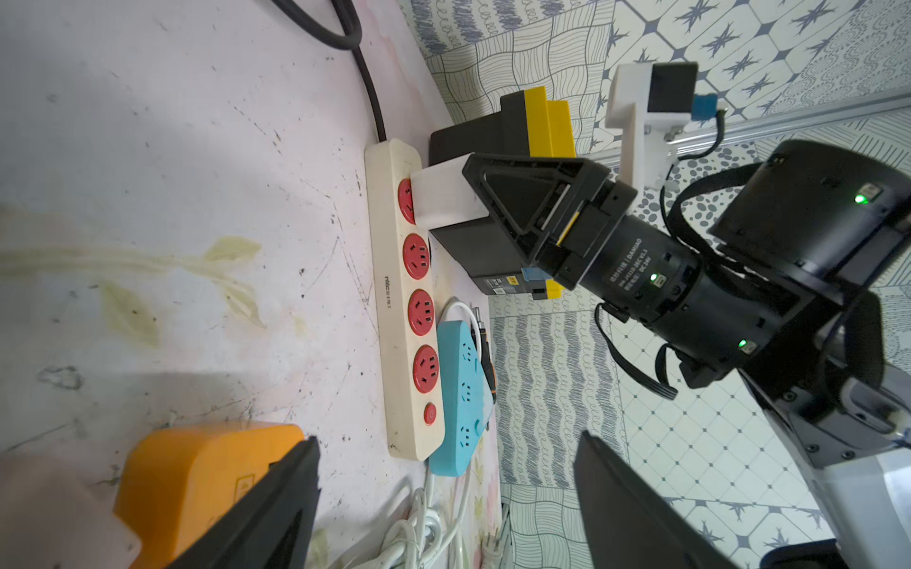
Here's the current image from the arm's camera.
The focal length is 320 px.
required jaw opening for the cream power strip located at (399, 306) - 2.1 inches
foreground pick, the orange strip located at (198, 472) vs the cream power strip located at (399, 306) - the orange strip
